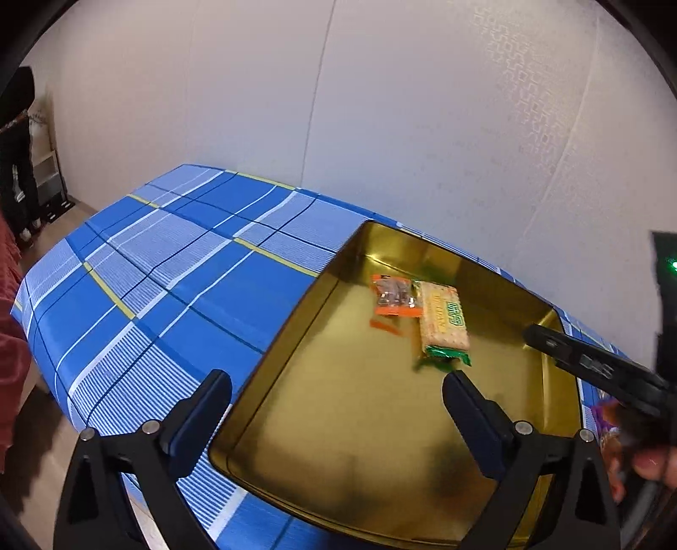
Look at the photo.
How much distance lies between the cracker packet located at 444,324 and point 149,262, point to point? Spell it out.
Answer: thirty-three centimetres
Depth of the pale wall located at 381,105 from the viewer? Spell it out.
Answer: thirty-one centimetres
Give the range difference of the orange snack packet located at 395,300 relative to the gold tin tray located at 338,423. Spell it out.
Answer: seven centimetres
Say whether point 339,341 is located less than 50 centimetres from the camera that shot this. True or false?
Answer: true
